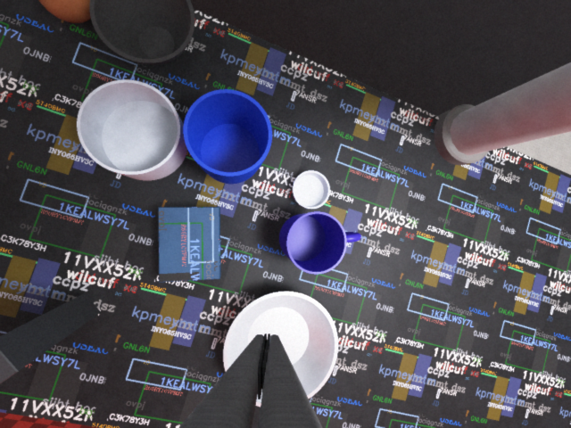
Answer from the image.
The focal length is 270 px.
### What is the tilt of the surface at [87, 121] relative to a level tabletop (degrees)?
90°

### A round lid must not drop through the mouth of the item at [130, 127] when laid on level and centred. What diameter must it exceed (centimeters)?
10 centimetres

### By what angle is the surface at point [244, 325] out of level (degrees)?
46°

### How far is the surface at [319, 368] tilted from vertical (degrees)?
36°

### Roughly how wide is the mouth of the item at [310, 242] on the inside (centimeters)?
7 centimetres

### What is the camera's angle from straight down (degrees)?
11°

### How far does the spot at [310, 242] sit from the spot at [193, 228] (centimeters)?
16 centimetres

